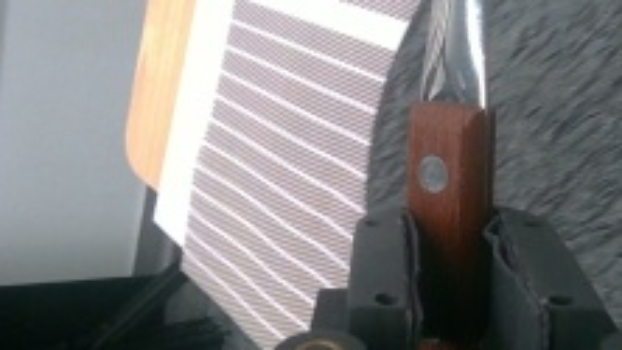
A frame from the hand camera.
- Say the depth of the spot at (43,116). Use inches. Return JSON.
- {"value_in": 50.6}
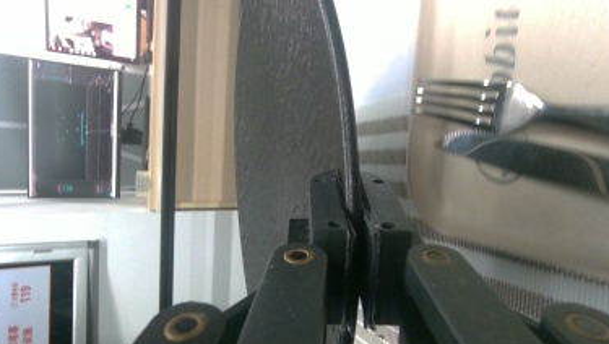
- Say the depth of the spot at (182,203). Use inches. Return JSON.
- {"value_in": 56.0}
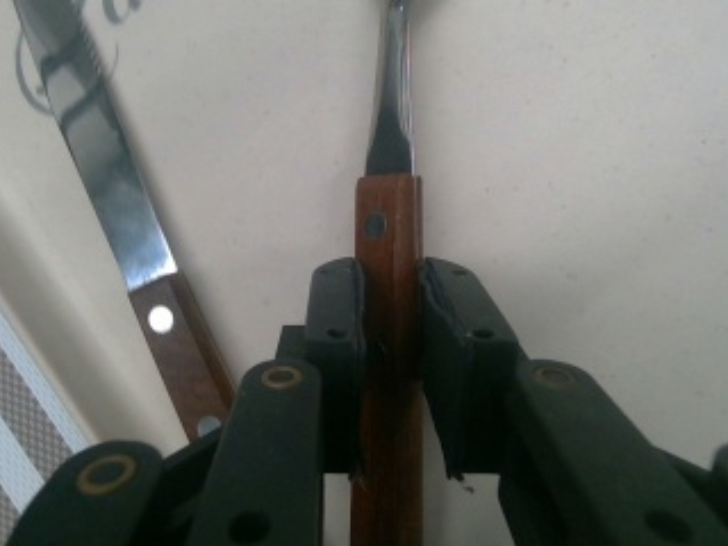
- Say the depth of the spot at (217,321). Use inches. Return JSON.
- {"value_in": 4.7}
